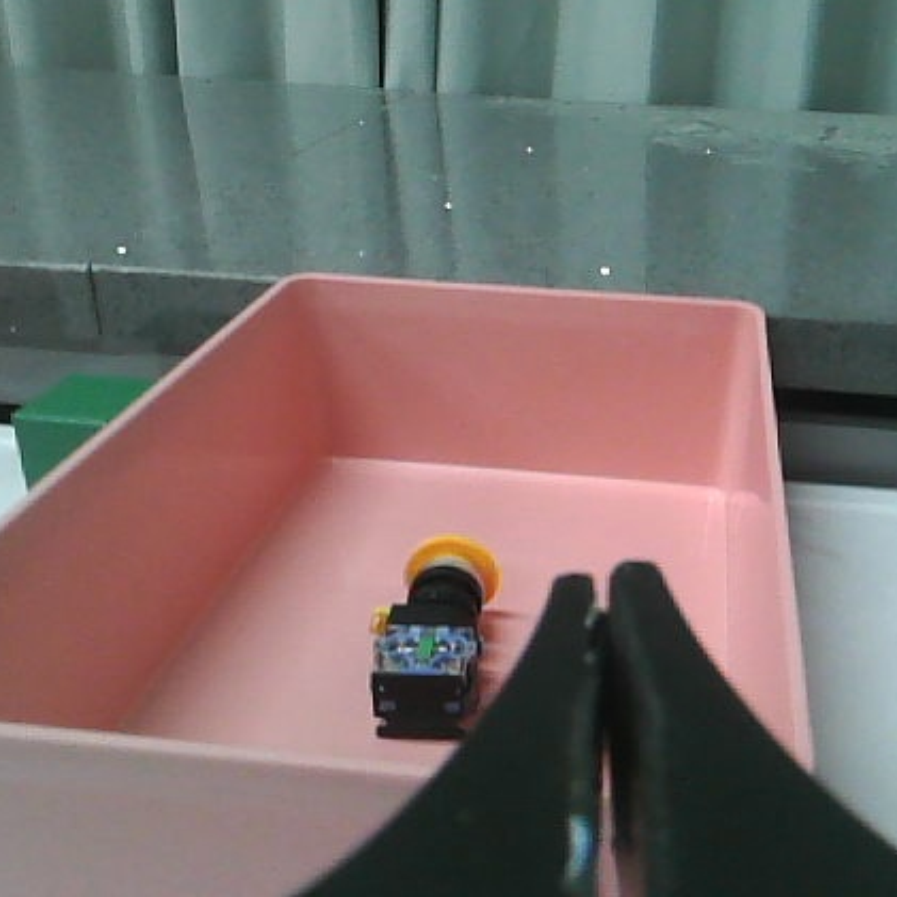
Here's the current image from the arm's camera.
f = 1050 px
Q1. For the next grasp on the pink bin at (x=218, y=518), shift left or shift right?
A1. left

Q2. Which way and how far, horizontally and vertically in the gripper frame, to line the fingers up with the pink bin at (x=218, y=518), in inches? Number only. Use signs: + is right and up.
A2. [-6.6, -5.9]

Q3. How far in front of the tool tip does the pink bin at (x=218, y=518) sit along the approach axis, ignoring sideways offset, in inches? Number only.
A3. 11.7

